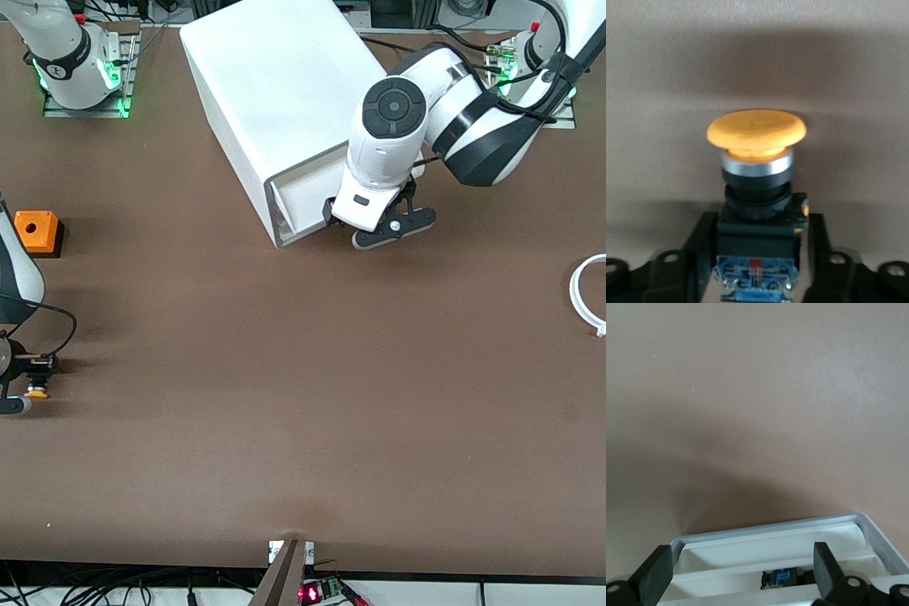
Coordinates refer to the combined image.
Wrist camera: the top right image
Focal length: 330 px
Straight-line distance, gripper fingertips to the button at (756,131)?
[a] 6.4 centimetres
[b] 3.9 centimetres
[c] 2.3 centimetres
[a] 6.4 centimetres
